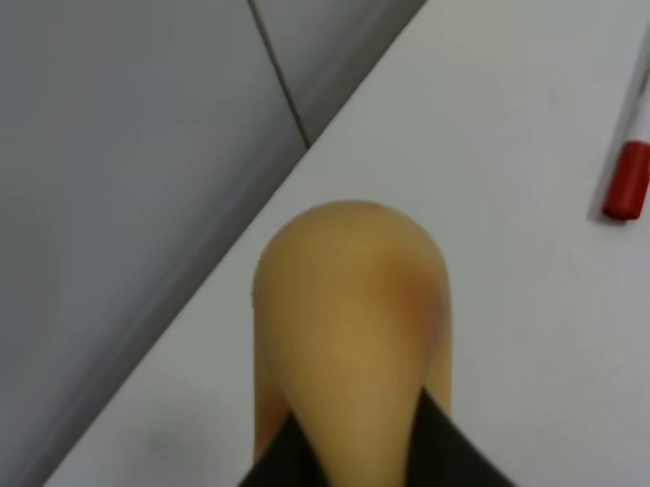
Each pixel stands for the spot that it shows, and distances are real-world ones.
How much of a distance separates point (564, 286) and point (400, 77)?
0.167 m

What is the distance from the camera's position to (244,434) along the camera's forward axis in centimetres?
31.7

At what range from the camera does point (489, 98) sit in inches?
15.12

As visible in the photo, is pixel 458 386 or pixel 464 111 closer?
pixel 458 386

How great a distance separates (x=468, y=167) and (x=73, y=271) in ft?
0.767

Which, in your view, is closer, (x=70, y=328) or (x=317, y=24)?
(x=70, y=328)

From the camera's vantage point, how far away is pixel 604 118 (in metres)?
0.365

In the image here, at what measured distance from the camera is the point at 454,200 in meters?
0.362

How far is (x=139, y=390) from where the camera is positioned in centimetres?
33.5

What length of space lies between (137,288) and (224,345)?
0.088 metres

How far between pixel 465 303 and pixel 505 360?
0.117 feet

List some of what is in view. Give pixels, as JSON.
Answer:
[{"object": "potato", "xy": [350, 305]}]

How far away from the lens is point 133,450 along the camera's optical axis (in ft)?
1.055

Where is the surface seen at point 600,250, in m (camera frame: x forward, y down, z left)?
(0.334, 0.005, -0.149)

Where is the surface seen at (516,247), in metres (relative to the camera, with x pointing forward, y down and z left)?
(0.343, 0.004, -0.107)

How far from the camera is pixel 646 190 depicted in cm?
33.7

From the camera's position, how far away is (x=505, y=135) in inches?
14.69
